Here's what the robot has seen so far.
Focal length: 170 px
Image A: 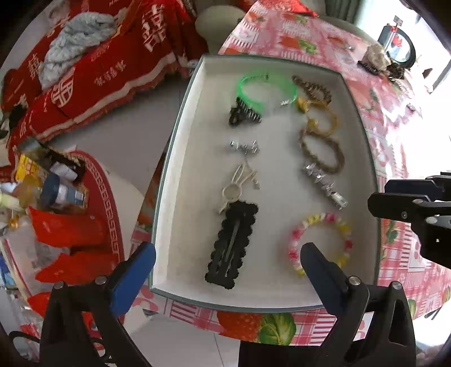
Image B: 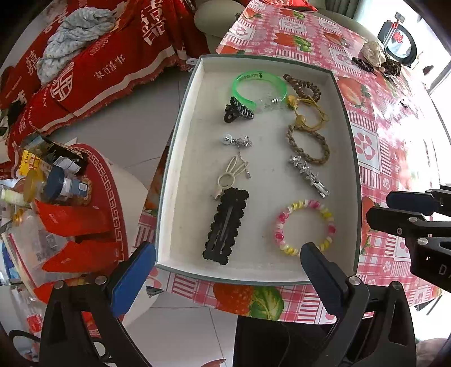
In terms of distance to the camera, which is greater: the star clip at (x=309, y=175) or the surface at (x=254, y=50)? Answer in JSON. {"answer": "surface at (x=254, y=50)"}
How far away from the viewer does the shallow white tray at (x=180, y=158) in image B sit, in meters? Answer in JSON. {"answer_m": 0.194}
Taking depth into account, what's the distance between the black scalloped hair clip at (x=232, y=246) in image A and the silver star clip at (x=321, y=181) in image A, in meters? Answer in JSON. {"answer_m": 0.110}
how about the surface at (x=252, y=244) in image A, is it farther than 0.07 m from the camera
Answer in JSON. {"answer": true}
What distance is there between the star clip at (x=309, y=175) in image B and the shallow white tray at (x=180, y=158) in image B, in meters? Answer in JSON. {"answer_m": 0.149}
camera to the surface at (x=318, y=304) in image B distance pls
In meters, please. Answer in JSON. {"answer_m": 0.159}
